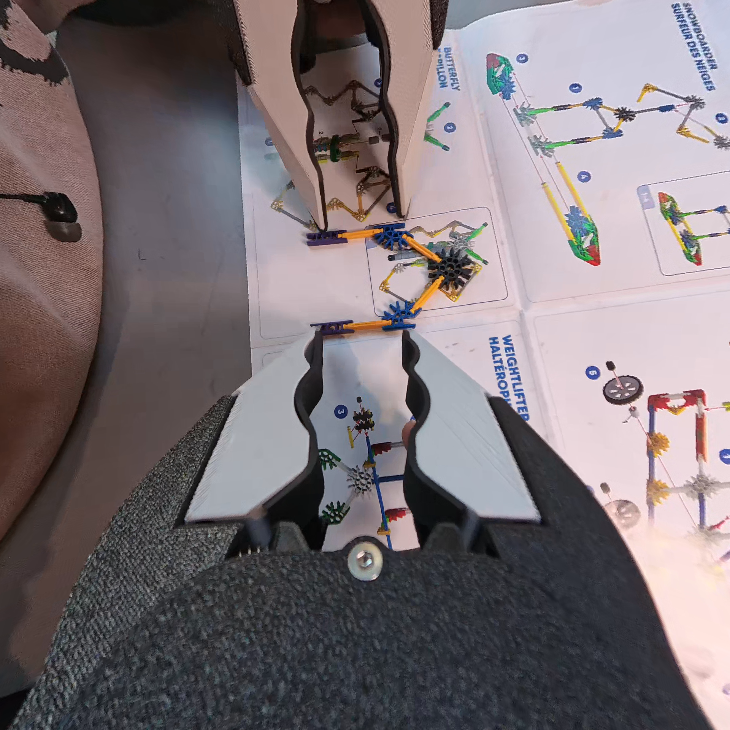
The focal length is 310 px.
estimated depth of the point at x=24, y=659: 14.5 centimetres
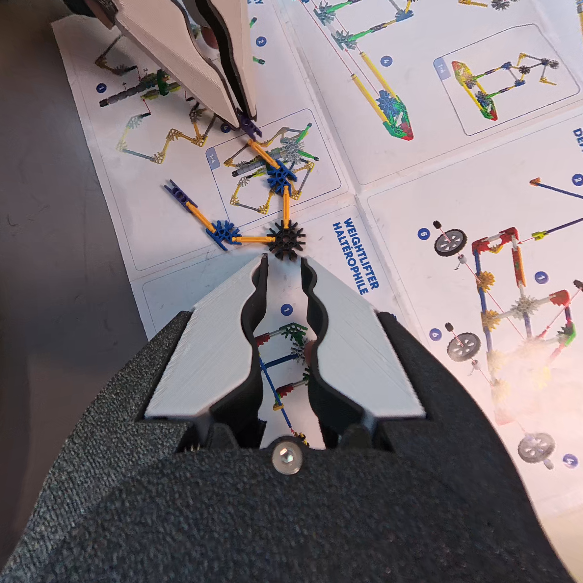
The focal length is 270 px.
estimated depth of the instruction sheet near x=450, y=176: 15.3 centimetres
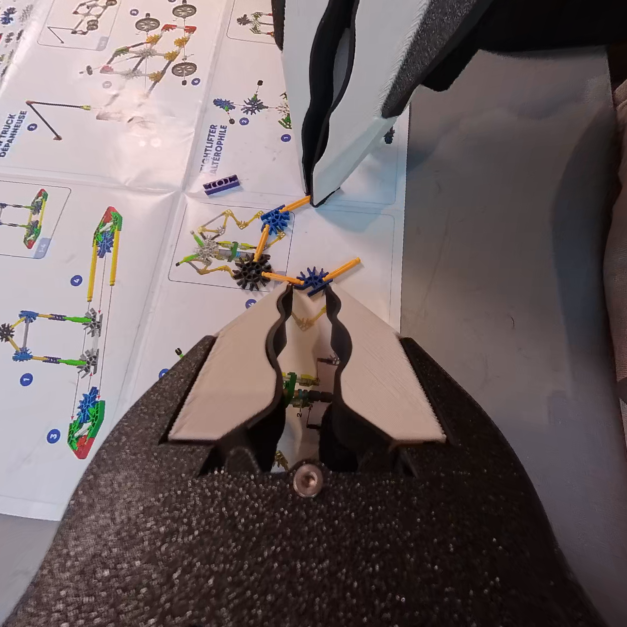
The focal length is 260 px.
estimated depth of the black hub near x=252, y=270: 15.8 centimetres
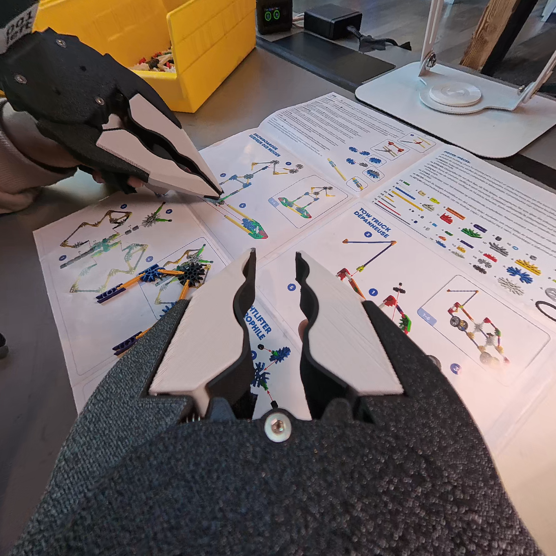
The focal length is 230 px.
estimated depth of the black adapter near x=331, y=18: 44.5 centimetres
